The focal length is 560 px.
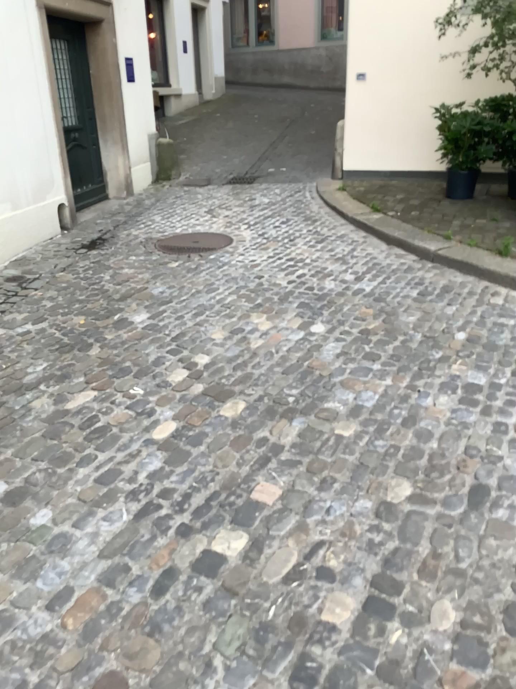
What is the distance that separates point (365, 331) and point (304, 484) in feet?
4.67

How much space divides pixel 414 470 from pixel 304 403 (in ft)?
2.11

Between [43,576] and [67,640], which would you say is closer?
[67,640]

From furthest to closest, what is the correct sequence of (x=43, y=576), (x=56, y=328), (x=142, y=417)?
1. (x=56, y=328)
2. (x=142, y=417)
3. (x=43, y=576)

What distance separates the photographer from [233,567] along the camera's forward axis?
5.81 ft

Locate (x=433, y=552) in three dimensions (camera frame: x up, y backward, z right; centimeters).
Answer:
(-69, -180, 56)

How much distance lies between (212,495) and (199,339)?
4.43 ft

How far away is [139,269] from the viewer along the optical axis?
452 centimetres

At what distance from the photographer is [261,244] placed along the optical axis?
4.88 m

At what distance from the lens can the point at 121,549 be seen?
1.86 meters

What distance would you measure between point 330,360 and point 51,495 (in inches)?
60.7

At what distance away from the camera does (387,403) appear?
261cm

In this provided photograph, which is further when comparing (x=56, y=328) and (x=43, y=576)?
(x=56, y=328)

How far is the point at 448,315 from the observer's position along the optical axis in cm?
352

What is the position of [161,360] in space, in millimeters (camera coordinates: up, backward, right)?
(-129, -3059, -521)

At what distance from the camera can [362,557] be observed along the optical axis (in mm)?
1793

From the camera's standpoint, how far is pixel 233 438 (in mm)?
2395

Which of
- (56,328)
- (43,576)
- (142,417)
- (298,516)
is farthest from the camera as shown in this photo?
(56,328)

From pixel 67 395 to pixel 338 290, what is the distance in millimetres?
1990

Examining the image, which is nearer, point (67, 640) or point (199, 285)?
point (67, 640)

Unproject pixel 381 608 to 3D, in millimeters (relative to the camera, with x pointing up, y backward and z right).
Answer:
(-784, -1626, 361)

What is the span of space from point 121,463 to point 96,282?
7.62 feet

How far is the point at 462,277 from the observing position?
13.6 ft
